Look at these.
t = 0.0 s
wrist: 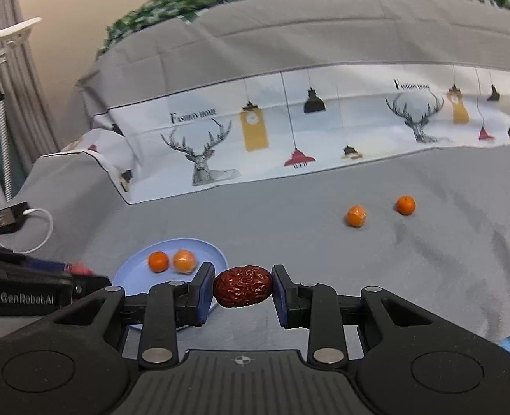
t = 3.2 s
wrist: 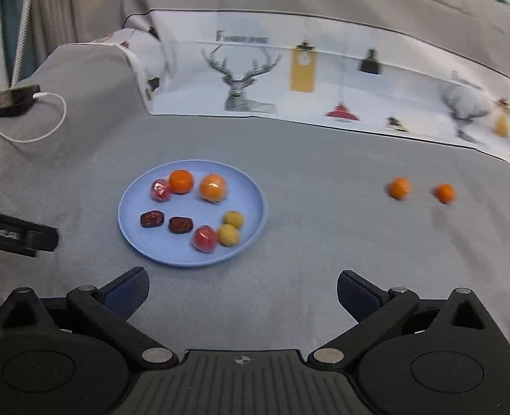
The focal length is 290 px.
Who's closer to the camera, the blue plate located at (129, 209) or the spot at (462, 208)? blue plate located at (129, 209)
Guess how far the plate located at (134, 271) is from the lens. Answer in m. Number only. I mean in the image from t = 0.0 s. 0.475
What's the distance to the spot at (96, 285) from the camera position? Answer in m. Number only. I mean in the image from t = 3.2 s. 0.300
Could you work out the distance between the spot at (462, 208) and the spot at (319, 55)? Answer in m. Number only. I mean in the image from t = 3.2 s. 0.472
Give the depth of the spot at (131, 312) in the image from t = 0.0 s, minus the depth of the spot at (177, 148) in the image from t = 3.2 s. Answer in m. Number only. -0.430
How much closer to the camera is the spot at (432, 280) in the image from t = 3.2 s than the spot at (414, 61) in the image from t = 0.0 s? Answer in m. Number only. 0.310
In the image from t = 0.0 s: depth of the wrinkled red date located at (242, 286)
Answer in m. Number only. 0.126
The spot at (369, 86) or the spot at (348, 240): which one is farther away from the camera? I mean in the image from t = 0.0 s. spot at (369, 86)
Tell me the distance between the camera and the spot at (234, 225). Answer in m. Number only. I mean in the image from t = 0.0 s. 0.569
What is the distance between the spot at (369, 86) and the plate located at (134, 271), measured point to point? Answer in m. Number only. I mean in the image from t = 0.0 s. 0.704
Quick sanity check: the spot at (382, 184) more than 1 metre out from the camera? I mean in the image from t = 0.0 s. no
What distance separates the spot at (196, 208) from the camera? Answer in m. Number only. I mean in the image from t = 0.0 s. 0.642
